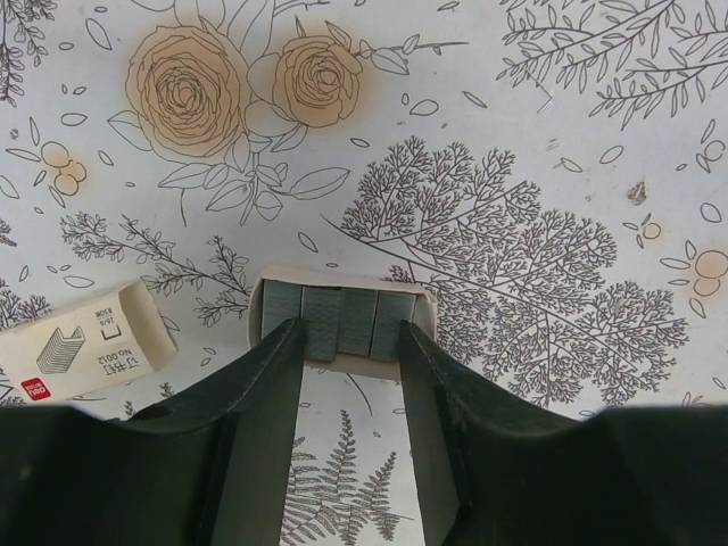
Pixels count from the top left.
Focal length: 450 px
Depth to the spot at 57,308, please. 167 mm
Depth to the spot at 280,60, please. 133 mm
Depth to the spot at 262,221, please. 151 mm
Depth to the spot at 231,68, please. 135 mm
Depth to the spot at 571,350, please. 160 mm
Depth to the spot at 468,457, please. 62 mm
